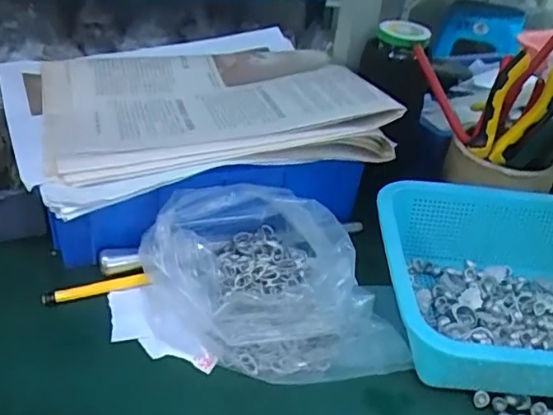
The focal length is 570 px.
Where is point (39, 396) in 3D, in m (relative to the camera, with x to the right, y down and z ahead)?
(-0.162, 0.129, 0.392)

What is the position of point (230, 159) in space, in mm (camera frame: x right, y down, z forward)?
(-35, -37, 441)

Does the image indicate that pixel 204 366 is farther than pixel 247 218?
No

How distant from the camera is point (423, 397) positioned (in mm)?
407

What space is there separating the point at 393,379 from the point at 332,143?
0.606 feet

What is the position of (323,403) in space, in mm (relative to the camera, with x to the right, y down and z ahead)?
(32, 134, 392)

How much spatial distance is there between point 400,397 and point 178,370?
0.518ft

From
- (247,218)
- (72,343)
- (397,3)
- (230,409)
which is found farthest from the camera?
(397,3)

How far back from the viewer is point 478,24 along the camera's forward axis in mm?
1722

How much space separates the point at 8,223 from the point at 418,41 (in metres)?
0.38

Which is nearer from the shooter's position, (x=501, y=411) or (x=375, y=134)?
(x=501, y=411)

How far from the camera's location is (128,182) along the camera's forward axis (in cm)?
40.9

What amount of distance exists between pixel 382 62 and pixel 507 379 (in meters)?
0.29

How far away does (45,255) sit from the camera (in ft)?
1.60

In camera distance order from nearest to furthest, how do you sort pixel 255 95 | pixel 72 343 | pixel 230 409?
pixel 230 409, pixel 72 343, pixel 255 95

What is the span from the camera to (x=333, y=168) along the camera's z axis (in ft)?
1.60

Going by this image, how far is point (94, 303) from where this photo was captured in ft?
1.48

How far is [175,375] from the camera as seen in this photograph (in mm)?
402

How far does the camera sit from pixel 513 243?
510mm

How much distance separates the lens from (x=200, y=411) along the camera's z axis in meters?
0.39

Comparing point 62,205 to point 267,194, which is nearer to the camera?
point 62,205

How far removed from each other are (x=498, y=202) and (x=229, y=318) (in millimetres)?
259

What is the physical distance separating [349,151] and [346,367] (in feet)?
0.57
